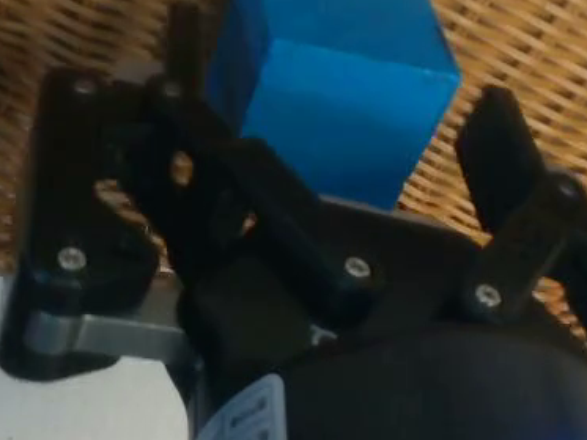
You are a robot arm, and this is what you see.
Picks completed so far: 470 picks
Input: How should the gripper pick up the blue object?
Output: Line the fingers up with two opposite sides and close them gently so it isn't crushed.
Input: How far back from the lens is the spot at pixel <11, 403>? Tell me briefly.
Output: About 15.8 in from the camera.
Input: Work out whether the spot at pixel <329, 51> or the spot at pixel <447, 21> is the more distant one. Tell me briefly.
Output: The spot at pixel <447, 21>, it's more distant.
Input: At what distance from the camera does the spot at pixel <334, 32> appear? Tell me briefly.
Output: The depth is 9.0 in.
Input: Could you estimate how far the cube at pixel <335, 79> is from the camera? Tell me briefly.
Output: About 8.9 in.
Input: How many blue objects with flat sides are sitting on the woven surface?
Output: There is one.
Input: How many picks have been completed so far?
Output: 470 picks
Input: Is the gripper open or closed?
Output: It is open.
